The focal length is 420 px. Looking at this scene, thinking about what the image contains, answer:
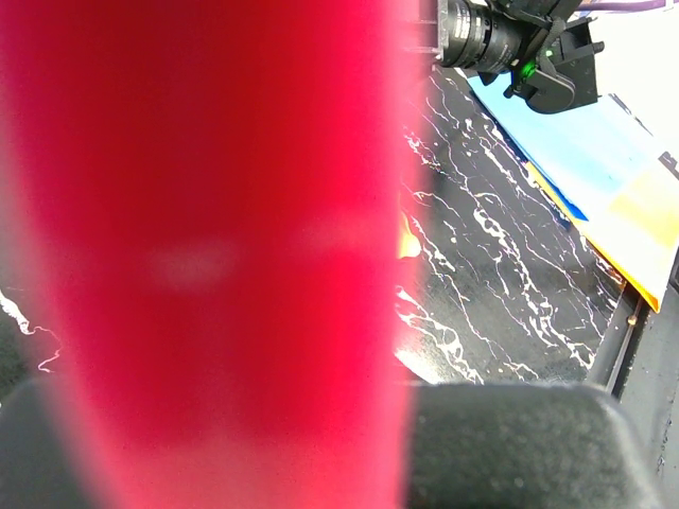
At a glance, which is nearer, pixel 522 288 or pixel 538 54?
pixel 538 54

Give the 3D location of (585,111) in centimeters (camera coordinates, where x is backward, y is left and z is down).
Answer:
(-66.1, -39.4, -23.7)

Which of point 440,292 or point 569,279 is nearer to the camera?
point 440,292

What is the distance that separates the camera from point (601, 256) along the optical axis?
0.530 m

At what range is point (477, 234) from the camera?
0.443 metres

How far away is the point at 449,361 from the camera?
0.357 metres

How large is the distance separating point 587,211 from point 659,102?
1.443ft

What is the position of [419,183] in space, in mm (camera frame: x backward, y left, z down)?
(-436, -83, -78)

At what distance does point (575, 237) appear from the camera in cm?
52.2

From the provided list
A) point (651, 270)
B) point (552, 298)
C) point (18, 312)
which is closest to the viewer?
point (18, 312)

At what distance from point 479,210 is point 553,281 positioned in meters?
0.117

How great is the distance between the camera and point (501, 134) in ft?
1.800

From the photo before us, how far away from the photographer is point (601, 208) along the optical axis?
1.788 ft

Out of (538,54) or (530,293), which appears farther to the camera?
(530,293)

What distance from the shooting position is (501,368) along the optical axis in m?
0.378

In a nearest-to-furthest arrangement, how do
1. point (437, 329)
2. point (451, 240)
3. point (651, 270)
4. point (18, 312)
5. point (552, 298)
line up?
1. point (18, 312)
2. point (437, 329)
3. point (451, 240)
4. point (552, 298)
5. point (651, 270)

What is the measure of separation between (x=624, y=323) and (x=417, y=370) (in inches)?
12.59

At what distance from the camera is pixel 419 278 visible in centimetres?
38.1

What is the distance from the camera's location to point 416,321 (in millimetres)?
359

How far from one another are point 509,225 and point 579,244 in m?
0.120

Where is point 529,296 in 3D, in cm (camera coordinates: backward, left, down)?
(-43.7, -20.0, 4.0)

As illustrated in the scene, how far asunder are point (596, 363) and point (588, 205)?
0.214 m

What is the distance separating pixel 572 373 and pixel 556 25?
1.088 feet
